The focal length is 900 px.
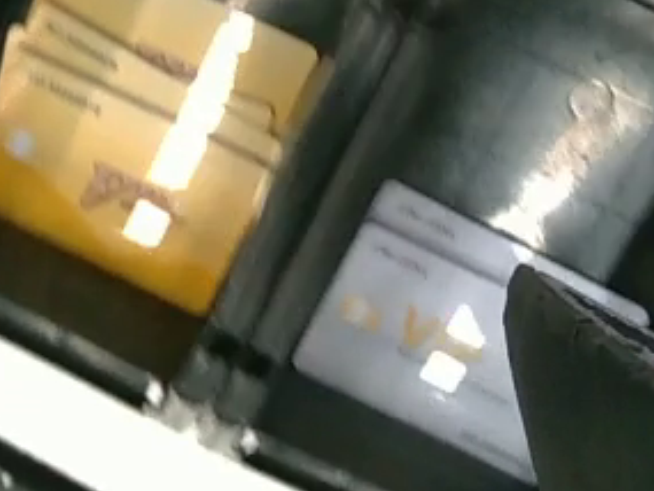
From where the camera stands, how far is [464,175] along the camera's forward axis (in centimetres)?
27.2

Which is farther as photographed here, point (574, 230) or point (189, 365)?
point (574, 230)

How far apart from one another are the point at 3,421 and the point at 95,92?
0.401 ft

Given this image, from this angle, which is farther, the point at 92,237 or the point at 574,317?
the point at 92,237

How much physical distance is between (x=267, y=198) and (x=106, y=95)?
0.312 feet

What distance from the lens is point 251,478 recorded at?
309mm

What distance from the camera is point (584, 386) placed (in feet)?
0.397

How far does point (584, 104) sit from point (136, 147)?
5.28 inches

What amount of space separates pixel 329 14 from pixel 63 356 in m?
0.125

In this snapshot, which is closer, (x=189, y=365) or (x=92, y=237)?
(x=189, y=365)

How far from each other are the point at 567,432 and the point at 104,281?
0.610ft

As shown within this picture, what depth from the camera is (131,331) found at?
0.267 metres

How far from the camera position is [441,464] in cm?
28.5

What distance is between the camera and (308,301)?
0.209 meters

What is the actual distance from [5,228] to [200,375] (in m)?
0.105

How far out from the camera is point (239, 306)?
207mm

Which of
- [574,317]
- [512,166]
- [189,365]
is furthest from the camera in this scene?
[512,166]

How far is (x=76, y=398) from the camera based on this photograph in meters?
0.306

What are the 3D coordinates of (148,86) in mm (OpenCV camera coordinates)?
(-55, -49, 269)

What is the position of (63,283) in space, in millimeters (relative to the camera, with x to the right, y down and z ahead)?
(-80, 11, 270)

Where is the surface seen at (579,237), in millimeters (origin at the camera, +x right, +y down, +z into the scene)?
(75, -3, 275)

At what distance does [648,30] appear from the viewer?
25.6cm

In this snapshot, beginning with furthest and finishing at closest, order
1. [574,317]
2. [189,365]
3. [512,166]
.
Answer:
[512,166], [189,365], [574,317]
